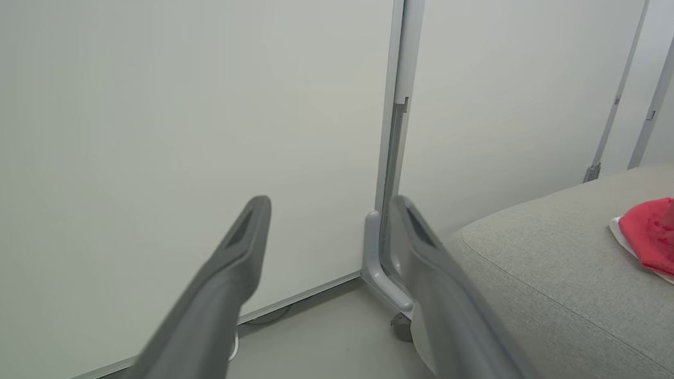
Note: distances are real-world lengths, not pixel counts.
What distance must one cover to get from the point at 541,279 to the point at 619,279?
0.082 meters

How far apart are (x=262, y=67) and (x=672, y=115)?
1496 millimetres

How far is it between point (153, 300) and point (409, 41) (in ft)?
2.280

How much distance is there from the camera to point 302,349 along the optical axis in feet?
2.236

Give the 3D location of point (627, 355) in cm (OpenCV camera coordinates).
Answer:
(28.2, 16.2, 28.9)

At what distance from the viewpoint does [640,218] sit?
40.5 centimetres

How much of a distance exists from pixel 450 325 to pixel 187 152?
508 millimetres

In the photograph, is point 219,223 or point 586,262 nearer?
point 586,262

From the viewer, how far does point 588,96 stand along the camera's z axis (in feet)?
3.708

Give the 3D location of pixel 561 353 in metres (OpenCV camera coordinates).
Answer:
(0.242, 0.177, 0.328)

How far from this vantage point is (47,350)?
1.592ft

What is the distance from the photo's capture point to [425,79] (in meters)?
0.691

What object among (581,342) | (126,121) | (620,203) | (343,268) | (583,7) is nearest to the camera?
(581,342)

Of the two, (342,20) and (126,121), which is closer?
(126,121)

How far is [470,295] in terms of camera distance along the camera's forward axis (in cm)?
6.7

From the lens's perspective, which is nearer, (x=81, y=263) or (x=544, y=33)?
(x=81, y=263)

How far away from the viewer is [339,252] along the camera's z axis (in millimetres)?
747

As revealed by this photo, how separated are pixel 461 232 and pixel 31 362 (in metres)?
0.723

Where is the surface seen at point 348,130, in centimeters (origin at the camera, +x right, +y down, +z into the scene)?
(2.4, -12.2, 63.6)

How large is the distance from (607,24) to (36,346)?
5.638ft

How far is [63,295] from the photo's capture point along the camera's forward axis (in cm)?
47.0

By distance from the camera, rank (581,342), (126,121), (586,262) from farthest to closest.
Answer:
(126,121), (586,262), (581,342)

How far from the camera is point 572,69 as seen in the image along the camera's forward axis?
39.41 inches
